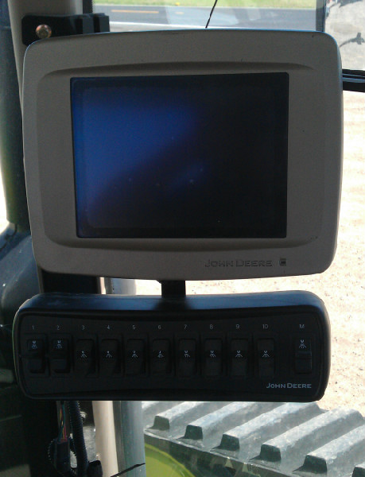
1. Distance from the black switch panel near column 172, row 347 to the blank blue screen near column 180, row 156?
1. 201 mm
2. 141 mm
1. 201 mm
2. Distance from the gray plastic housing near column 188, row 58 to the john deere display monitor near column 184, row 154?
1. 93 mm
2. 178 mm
1. 93 mm
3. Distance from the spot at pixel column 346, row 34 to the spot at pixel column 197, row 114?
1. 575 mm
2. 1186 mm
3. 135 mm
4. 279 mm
4. 279 mm
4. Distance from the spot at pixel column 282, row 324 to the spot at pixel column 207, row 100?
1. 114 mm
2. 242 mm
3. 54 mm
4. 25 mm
2. 242 mm
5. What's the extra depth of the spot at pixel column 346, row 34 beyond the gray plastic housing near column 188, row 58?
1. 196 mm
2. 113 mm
1. 196 mm
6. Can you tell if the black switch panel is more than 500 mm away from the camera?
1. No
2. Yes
2. Yes
